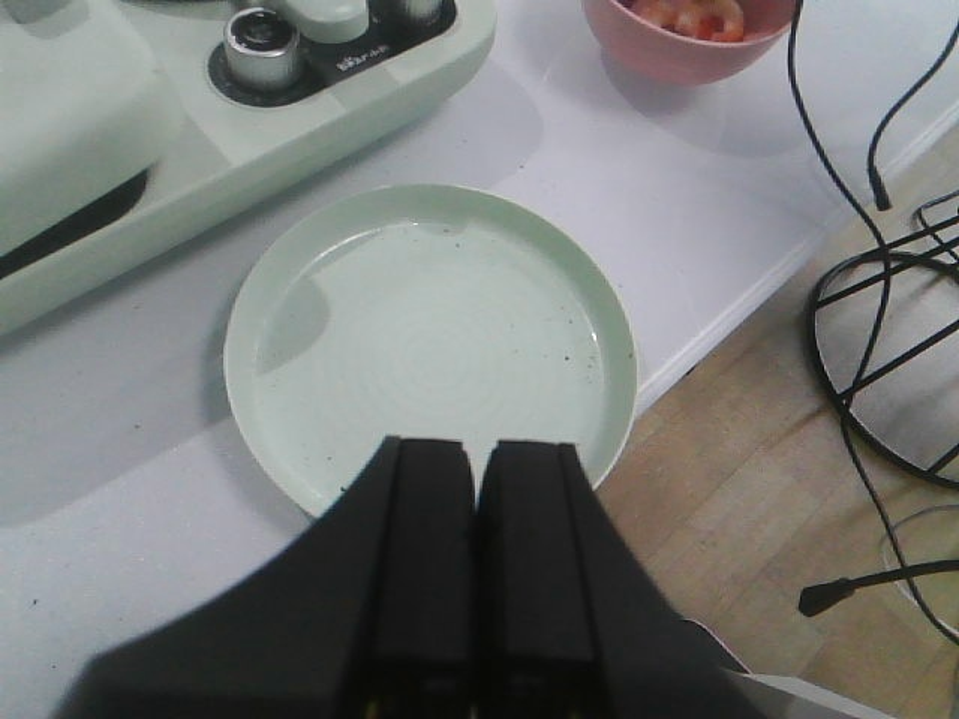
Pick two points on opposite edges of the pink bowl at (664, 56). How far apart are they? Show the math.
Physical size ~ 9.7 cm
Edges: (600, 42), (773, 42)
Size in pixels = 773 - 600 = 173 px
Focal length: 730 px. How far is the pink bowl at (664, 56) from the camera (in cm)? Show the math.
Depth = focal length * physical size / size in pixels = 730 * 9.7 / 173 = 40.9 cm
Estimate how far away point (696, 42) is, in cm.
40.1
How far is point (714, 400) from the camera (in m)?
1.25
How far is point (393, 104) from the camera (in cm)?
36.0
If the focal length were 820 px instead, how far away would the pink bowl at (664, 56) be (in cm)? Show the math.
Depth = focal length * physical size / size in pixels = 820 * 9.7 / 173 = 46.0 cm
